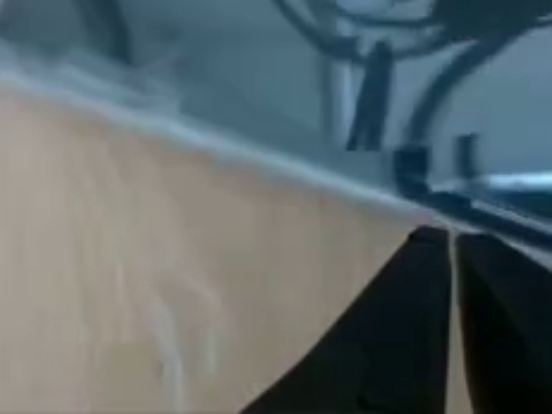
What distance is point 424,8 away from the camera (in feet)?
0.407

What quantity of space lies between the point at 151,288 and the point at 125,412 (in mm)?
19

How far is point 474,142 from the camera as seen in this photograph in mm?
121

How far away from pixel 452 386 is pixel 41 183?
7.6 cm

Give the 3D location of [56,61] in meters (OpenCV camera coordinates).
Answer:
(-0.038, -0.026, 0.139)

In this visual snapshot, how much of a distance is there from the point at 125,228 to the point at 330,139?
3.7cm

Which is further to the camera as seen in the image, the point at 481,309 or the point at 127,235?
the point at 127,235

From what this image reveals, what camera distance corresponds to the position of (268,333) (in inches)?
4.92

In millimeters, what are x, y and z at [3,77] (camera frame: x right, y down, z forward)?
(-47, -23, 140)

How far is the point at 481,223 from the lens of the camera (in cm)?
11.9

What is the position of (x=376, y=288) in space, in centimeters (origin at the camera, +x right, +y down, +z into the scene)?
(1.1, 0.9, 8.5)

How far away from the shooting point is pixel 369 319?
3.02 inches

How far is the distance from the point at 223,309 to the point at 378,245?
0.027 meters

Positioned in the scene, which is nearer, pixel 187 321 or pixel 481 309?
pixel 481 309

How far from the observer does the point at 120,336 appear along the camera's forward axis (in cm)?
13.2

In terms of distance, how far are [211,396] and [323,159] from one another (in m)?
0.041

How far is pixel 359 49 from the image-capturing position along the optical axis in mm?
126

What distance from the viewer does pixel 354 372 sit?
0.218 ft

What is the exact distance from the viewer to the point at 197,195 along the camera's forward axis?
13.0cm

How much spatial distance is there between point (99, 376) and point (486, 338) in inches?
2.72
